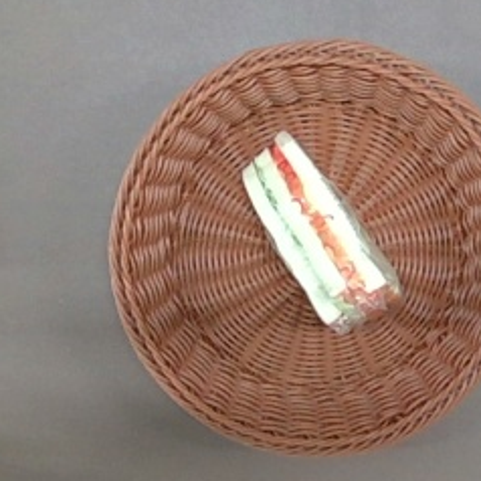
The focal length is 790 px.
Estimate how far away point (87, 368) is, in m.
0.620
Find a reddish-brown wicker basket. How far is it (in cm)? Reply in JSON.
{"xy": [215, 314], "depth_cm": 60.0}
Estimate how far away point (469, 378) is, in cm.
56.6
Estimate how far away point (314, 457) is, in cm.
63.5
